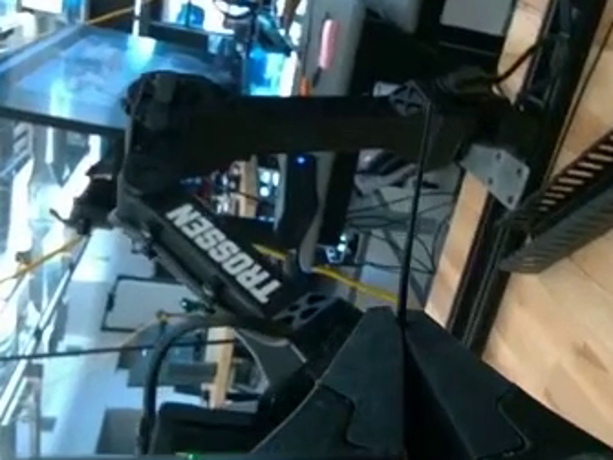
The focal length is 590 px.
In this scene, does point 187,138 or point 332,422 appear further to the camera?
point 187,138

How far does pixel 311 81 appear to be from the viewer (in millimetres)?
1085

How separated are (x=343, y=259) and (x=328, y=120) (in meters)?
0.63

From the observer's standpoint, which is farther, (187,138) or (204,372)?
(204,372)

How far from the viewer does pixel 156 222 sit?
44.4 cm

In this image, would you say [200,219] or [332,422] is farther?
[200,219]

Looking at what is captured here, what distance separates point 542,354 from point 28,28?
15.177ft

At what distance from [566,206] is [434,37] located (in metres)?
0.44

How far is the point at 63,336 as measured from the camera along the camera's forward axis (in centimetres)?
501.3

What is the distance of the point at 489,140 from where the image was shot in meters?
0.59

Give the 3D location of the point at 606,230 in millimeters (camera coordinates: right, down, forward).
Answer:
(257, 0, 488)

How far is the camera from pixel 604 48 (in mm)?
521

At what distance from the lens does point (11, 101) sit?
33.94 inches

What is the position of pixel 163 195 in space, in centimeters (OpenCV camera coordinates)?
(-10.6, -2.6, 45.4)

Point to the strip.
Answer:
[412, 246]

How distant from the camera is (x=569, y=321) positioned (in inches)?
20.90

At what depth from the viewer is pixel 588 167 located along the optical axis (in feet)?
1.58

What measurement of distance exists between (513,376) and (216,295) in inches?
14.25
